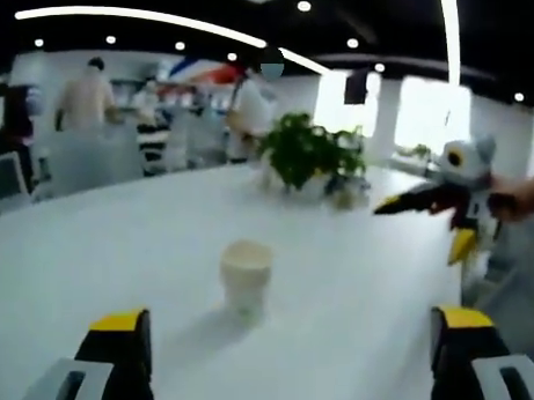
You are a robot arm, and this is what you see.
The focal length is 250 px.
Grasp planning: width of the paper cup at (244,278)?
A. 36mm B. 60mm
B
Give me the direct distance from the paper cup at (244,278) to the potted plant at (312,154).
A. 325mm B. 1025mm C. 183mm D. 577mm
D
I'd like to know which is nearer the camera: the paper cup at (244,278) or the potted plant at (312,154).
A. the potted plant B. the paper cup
B
